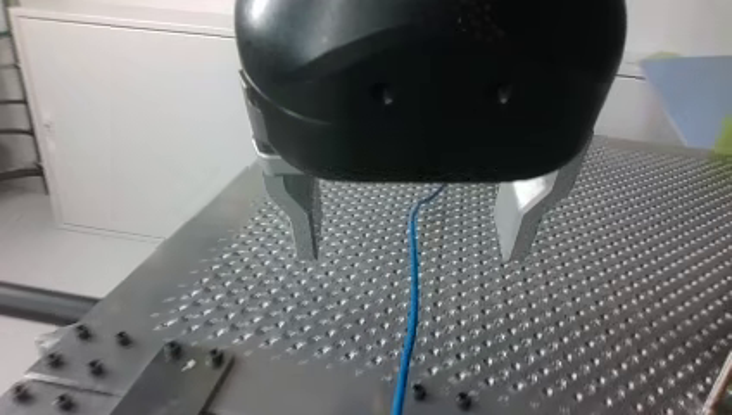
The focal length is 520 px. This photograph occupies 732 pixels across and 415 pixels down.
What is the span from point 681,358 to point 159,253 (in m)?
0.445

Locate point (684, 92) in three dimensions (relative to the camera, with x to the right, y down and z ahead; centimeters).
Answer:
(66.9, -28.1, 112.6)

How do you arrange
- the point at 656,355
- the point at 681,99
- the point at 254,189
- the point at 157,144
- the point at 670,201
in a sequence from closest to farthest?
the point at 656,355, the point at 254,189, the point at 670,201, the point at 681,99, the point at 157,144

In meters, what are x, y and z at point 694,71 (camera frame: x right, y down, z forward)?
(0.734, -0.345, 1.194)

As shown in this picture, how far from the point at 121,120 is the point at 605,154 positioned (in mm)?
1370

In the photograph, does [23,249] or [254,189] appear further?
[23,249]

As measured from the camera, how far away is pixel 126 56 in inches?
58.57

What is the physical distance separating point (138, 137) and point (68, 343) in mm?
1380

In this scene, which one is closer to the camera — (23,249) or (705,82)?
(705,82)

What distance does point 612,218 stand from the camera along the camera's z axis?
0.621 m

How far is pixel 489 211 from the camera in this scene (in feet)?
2.018

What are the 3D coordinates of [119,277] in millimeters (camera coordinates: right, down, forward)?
(-772, 164, 1615)

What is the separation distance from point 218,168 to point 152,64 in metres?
0.341

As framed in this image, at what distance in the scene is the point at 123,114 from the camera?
1581 millimetres

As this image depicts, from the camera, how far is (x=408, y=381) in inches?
14.27

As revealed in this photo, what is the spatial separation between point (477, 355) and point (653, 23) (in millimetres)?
1291

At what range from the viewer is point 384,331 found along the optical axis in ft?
1.339

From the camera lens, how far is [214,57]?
145.1 centimetres

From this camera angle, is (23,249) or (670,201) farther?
(23,249)

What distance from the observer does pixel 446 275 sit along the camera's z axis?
48.4 centimetres

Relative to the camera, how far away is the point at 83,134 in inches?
64.32

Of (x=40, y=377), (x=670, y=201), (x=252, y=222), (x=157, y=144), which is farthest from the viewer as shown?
(x=157, y=144)

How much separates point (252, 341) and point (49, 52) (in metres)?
1.531
